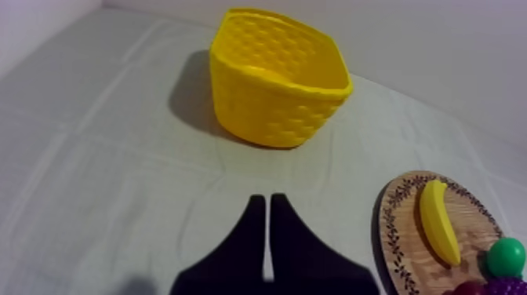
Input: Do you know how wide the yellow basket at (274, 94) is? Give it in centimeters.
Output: around 17.5 cm
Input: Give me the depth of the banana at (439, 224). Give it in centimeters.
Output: around 35.9 cm
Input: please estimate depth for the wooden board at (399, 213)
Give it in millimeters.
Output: around 394 mm
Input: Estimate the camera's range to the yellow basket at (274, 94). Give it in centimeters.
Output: around 34.5 cm
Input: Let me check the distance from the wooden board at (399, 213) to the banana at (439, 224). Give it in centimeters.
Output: around 6.3 cm
